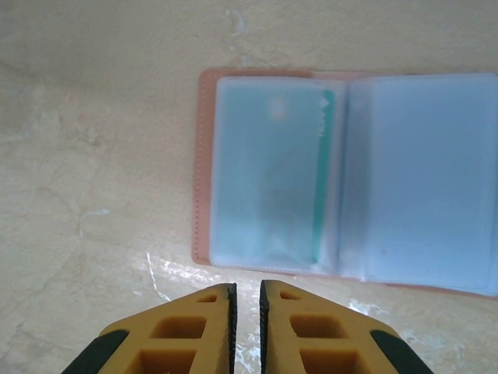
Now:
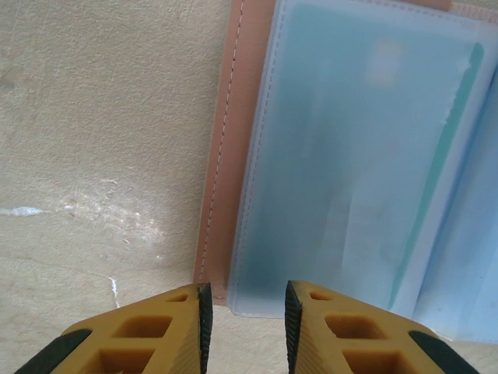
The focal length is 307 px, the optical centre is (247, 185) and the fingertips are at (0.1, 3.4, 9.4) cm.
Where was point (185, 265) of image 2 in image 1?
[187, 241]
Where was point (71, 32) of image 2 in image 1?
[126, 115]
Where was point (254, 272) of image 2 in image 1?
[225, 240]
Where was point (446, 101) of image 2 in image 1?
[318, 124]
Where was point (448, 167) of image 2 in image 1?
[334, 162]
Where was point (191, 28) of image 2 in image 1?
[182, 105]
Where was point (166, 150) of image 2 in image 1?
[173, 170]
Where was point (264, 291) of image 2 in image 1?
[231, 251]
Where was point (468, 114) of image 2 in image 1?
[337, 130]
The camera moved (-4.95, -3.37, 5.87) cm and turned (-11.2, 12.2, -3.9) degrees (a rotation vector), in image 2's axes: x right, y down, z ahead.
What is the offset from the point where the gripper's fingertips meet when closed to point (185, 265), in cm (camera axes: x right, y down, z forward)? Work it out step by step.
Match in image 1: (187, 241)
Lens distortion: small
Without the rotation = (187, 241) rotated by (11.2, -12.2, 3.9) degrees = (115, 175)
Parallax in y = 175 - 265 = -90 px
Pixels from centre = 175 - 185 = -10 px
Depth = (focal length × move down - pixels from centre × move ahead) / parallax = (307 × (-3.37) - (-10) × 5.87) / (-90) = (-1034.59 - (-58.7)) / (-90) = -975.89 / (-90) = 10.8 cm
Right of the camera = (x - centre x) × depth / focal length = (185 - 247) × 10.8 / 307 = -2.2 cm
Down from the camera = (y - centre y) × depth / focal length = (265 - 185) × 10.8 / 307 = 2.8 cm
From the fingertips = (right, down, depth) - fingertips = (-2.2, 2.8, 10.8) - (0.1, 3.4, 9.4) = (-2.3, -0.6, 1.4) cm
Between the fingers? maybe
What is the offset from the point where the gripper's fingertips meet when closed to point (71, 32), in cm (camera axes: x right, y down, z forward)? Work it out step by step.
Match in image 1: (126, 115)
Lens distortion: small
Without the rotation = (126, 115) rotated by (11.2, -12.2, 3.9) degrees = (37, 22)
Parallax in x = 37 - 71 = -34 px
Pixels from centre = 37 - 247 = -210 px
Depth = (focal length × move right - pixels from centre × move ahead) / parallax = (307 × (-4.95) - (-210) × 5.87) / (-34) = (-1519.65 - (-1232.7)) / (-34) = -286.95 / (-34) = 8.4 cm
Right of the camera = (x - centre x) × depth / focal length = (71 - 247) × 8.4 / 307 = -4.8 cm
Down from the camera = (y - centre y) × depth / focal length = (32 - 185) × 8.4 / 307 = -4.2 cm
From the fingertips = (right, down, depth) - fingertips = (-4.8, -4.2, 8.4) - (0.1, 3.4, 9.4) = (-4.9, -7.6, -1.0) cm
Between the fingers? no
